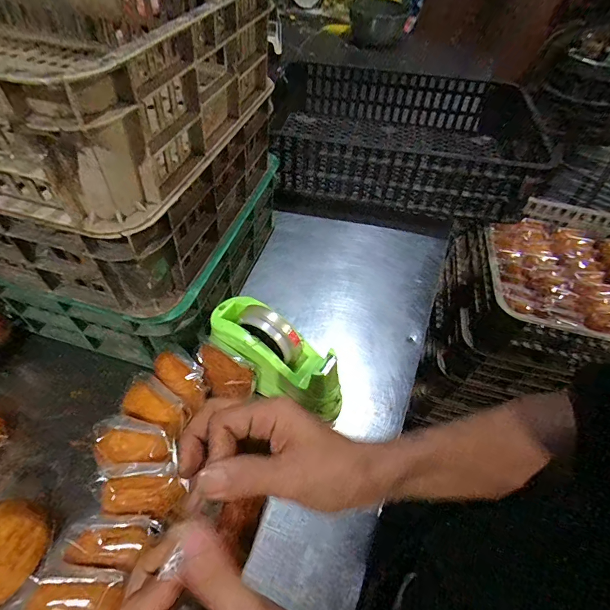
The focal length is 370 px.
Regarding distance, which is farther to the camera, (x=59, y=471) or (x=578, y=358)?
(x=578, y=358)

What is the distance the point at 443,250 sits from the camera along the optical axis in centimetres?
75.3

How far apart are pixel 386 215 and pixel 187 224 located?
20.78 inches

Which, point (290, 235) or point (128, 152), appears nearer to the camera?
point (128, 152)

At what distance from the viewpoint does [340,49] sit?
5.178 ft

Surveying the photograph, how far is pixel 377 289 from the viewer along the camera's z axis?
0.69 metres

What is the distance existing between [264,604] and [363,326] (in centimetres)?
46.9

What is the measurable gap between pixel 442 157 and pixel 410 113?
43.5cm

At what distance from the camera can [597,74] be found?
3.912 ft

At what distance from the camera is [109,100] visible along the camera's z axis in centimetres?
28.2

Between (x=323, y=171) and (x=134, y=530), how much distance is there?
2.296ft

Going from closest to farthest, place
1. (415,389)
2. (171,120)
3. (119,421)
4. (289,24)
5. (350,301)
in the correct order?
(171,120), (119,421), (350,301), (415,389), (289,24)

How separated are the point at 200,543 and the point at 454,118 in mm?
1153

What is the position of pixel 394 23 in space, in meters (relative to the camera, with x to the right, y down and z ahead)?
(0.345, -1.081, 1.435)

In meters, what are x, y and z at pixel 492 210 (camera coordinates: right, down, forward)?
(0.396, -0.200, 0.788)

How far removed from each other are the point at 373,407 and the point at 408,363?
9.9 centimetres

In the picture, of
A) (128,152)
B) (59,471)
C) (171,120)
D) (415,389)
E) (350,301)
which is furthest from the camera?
(415,389)

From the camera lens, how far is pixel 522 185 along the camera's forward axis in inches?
28.51

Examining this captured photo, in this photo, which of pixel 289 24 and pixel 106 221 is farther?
pixel 289 24

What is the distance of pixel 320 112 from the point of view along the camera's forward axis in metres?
1.07

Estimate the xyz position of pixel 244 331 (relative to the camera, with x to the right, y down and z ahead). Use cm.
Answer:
(-7.7, 3.3, 47.6)

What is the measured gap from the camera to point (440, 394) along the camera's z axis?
98.7 centimetres

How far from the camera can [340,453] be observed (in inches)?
9.64
